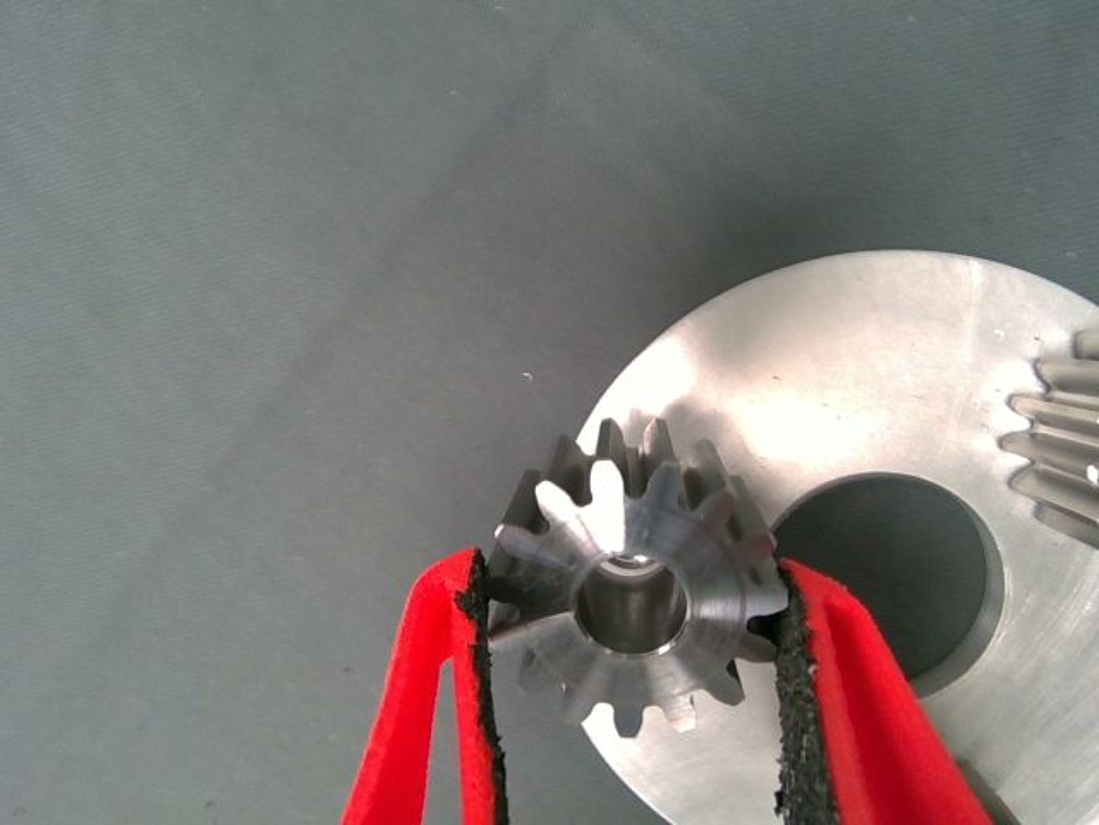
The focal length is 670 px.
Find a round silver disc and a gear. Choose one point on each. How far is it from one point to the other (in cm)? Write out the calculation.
Round silver disc: pixel (837, 368), depth ~ 13.1 cm
Gear: pixel (665, 626), depth ~ 9.0 cm
Difference across the image ~ 5.5 cm
Depth difference = 13.1 - 9.0 = 4.1 cm
Straight-line distance = sqrt(difference across the image**2 + depth difference**2) = sqrt(5.5**2 + 4.1**2) = 6.9 cm
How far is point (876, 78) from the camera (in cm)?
12.9
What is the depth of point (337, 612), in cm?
15.6
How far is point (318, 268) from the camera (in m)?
0.14
